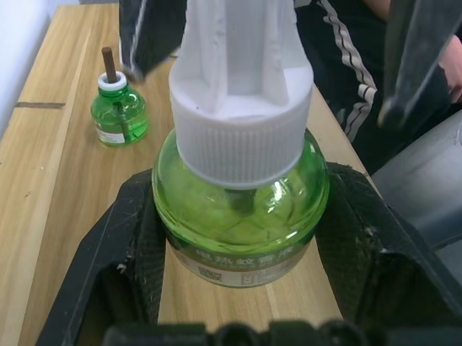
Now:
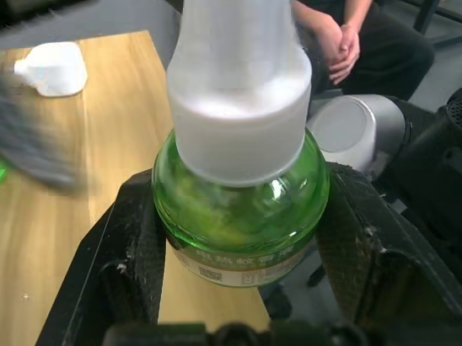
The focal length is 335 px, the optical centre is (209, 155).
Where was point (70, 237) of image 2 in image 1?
hidden
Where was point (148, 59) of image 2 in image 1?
hidden
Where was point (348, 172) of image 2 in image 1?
on the gripper
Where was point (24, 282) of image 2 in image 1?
hidden
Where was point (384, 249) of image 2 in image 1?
on the gripper
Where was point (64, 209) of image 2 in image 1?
hidden
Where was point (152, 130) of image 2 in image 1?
hidden
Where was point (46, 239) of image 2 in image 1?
hidden
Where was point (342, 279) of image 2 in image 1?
on the gripper
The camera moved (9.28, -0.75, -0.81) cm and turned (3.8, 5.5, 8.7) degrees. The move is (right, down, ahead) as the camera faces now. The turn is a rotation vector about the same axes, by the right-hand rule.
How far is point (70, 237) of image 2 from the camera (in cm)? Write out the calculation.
Same point in image 1: hidden, so can't triangulate
Depth: about 23.0 cm
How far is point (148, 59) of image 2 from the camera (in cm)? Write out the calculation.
Same point in image 1: hidden, so can't triangulate
Depth: about 44.9 cm
